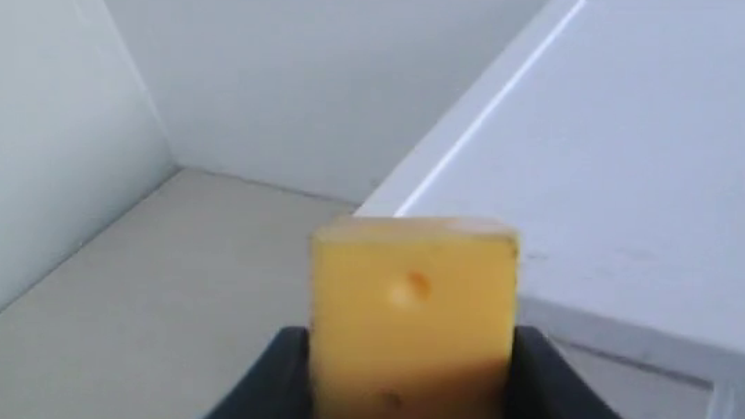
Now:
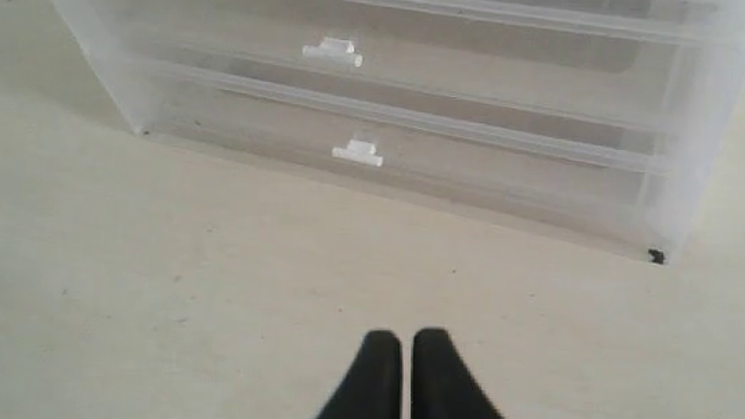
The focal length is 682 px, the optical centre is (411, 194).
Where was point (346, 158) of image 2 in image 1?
out of view
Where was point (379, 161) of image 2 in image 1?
out of view
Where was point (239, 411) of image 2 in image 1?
out of view
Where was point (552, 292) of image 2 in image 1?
out of view
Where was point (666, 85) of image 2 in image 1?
out of view
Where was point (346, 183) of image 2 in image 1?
out of view
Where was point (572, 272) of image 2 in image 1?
out of view
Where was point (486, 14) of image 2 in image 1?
out of view
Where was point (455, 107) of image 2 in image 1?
out of view
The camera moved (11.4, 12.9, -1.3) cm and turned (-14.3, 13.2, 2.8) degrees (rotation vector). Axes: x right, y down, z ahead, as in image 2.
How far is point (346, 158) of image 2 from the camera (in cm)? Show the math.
Same point in image 1: out of view, so can't triangulate
Estimated depth ≈ 41.9 cm
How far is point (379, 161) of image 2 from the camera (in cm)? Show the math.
Same point in image 1: out of view, so can't triangulate
Estimated depth ≈ 40.8 cm
